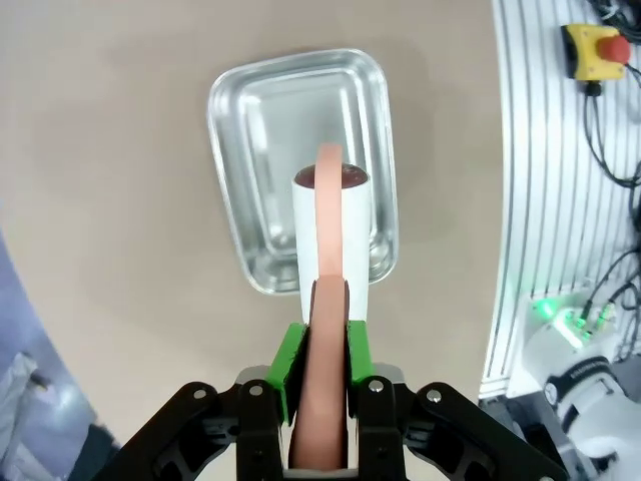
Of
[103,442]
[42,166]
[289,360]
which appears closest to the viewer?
[289,360]

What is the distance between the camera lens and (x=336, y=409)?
0.111 m

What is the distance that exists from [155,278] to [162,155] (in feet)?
0.440

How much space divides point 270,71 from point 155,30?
13.4 centimetres

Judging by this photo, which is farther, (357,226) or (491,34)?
(491,34)

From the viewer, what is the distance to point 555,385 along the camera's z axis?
46.7 centimetres

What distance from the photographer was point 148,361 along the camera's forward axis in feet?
1.368

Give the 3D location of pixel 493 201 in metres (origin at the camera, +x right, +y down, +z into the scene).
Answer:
(0.169, -0.043, 0.326)

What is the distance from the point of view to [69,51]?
263 mm

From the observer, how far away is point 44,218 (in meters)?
0.336

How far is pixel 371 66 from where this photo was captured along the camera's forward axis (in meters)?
0.229

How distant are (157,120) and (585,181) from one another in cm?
58.3

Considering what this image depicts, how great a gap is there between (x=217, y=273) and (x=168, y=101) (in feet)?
0.576

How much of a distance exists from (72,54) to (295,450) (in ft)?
1.259

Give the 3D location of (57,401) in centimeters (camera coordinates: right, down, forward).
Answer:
(-166.6, 98.8, 172.9)

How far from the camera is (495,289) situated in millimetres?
367

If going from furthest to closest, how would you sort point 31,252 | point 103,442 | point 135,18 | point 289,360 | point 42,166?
point 103,442 → point 31,252 → point 42,166 → point 135,18 → point 289,360

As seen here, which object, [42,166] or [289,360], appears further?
[42,166]

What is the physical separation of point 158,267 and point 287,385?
0.295 m

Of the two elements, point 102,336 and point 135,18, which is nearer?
point 135,18

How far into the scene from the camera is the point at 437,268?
35.7 centimetres

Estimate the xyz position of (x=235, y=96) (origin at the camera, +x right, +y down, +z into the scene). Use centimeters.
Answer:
(-6.1, -10.8, 24.5)

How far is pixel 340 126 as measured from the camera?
266 millimetres
